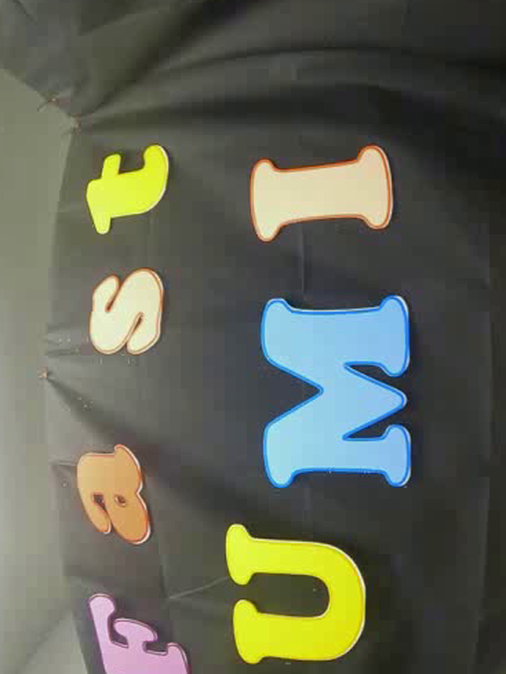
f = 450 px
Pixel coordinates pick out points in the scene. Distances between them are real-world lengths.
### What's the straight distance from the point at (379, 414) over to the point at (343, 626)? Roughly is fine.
17 inches

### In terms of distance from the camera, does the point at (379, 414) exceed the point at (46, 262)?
nope

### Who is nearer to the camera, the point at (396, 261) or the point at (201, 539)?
the point at (396, 261)

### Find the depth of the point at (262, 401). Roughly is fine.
32 inches

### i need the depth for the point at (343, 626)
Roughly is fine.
29 inches

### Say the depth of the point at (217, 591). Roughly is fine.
33 inches

